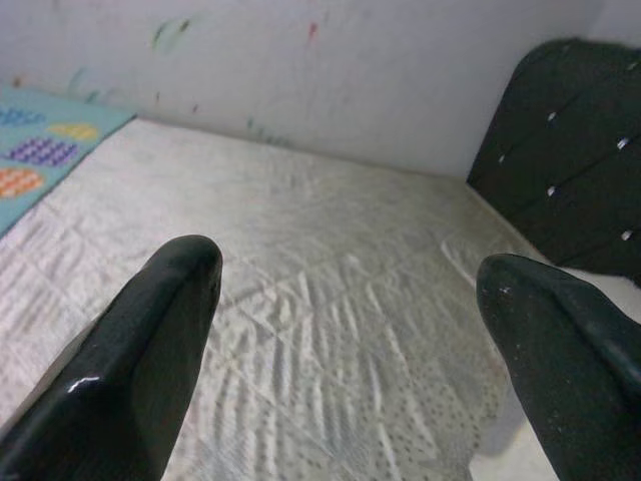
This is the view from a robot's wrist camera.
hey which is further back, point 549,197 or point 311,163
Point 311,163.

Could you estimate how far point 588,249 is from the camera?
Approx. 0.974 m.

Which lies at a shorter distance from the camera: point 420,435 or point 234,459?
Point 234,459.

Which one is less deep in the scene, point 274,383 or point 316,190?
Point 274,383.

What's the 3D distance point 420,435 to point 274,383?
Approx. 0.198 m.

